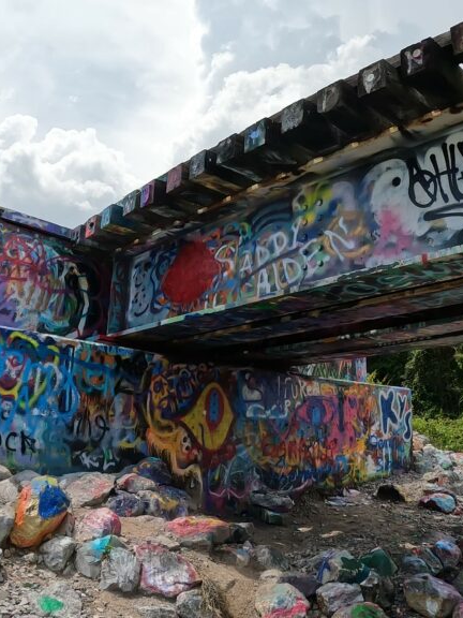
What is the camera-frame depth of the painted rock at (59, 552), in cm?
455.5
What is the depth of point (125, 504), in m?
5.957
